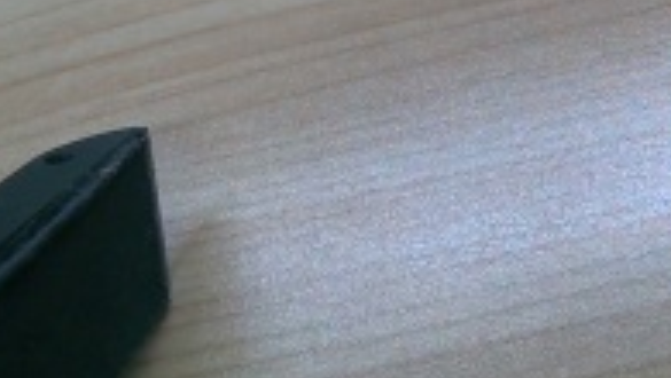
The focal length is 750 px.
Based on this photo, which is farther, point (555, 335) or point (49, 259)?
point (555, 335)

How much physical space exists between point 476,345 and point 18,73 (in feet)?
0.259

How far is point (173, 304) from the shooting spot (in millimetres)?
103

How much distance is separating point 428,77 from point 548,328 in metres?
0.040

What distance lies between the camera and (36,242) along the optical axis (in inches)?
2.80

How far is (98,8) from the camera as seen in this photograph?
0.122 meters

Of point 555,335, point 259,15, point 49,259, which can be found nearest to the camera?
point 49,259

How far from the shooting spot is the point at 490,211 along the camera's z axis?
10.1 centimetres

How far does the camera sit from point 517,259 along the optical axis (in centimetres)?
9.8

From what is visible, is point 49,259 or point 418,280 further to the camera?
point 418,280

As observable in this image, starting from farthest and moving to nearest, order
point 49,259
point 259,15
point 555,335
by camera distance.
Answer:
point 259,15
point 555,335
point 49,259

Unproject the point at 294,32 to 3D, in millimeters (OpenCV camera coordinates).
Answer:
(-6, -24, 115)

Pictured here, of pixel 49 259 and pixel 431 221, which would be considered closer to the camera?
pixel 49 259

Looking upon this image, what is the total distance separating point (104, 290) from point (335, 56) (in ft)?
0.162

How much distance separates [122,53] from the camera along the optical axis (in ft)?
0.390

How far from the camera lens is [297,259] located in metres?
0.103

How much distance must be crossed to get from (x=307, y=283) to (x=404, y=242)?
0.045ft

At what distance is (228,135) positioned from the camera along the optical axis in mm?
111

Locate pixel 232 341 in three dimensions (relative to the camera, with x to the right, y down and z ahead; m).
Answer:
(-0.012, 0.019, 0.100)

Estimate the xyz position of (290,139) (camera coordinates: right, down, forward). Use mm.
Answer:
(-6, -7, 109)

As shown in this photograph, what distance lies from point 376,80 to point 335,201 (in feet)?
0.064

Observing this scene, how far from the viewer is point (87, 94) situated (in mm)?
117
